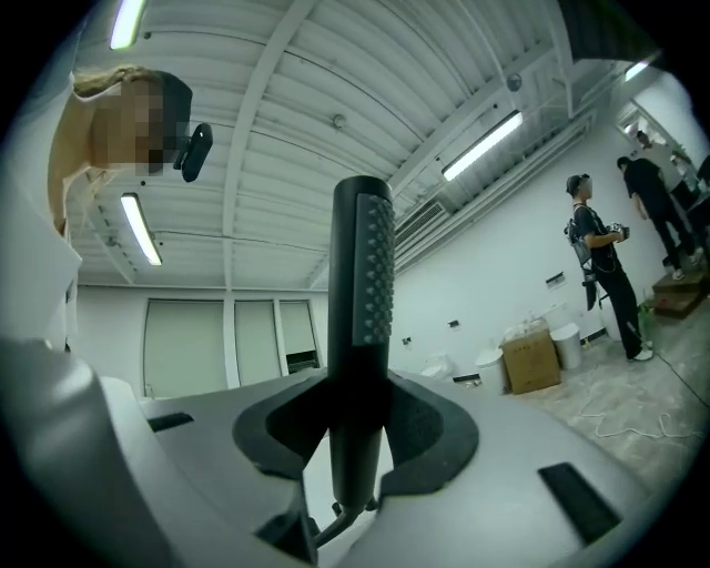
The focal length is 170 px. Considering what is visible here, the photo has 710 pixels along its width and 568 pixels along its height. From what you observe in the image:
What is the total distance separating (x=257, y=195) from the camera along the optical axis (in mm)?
1618

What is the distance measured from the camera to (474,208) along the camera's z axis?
208.8 centimetres

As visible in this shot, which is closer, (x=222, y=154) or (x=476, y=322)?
(x=222, y=154)

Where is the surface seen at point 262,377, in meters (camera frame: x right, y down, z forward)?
(-1.753, 1.759, 2.628)

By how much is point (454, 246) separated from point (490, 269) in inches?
29.51

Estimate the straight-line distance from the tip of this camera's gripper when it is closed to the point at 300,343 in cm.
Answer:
376.8

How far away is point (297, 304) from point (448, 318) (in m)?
3.251

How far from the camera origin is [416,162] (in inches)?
60.92

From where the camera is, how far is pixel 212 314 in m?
2.566

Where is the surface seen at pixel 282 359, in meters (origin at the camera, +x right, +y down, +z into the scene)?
(-1.434, 1.483, 2.911)

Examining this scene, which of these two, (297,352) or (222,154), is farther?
(297,352)

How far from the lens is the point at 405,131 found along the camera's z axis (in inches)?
52.83

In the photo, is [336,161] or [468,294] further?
[468,294]

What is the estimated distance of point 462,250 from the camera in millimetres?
2606

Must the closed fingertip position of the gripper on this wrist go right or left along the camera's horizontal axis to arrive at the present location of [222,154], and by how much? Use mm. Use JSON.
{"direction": "left", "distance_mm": 1238}

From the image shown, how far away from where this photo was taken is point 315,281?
3.458 meters

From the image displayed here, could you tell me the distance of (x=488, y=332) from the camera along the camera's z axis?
87.03 inches

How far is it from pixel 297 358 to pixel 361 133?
3897mm

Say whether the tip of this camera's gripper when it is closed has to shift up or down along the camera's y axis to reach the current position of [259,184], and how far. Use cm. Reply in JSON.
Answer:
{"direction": "up", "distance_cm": 112.2}

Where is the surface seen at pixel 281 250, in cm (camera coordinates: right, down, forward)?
(-124.7, -55.1, 260.1)

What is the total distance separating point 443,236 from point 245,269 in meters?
3.682

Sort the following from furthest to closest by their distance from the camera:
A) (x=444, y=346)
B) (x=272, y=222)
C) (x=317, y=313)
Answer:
(x=317, y=313) > (x=444, y=346) > (x=272, y=222)

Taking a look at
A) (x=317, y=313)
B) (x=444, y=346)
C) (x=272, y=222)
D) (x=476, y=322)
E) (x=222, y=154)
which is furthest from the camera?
(x=317, y=313)

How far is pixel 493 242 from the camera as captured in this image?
86.20 inches

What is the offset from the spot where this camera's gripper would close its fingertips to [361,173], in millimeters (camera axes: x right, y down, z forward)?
(59, -1319, 1617)

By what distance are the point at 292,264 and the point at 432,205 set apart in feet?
8.588

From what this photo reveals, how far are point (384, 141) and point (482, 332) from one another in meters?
3.006
